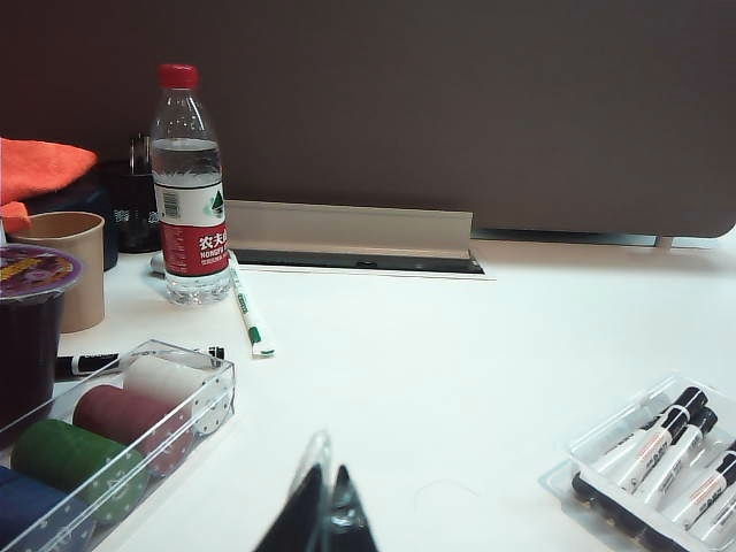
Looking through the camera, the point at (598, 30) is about 647 mm away.
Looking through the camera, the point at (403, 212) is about 714 mm away.
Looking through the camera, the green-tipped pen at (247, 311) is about 512 mm away.
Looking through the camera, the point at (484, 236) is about 804 mm away.
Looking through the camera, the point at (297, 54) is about 639 mm away.
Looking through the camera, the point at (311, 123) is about 678 mm away.
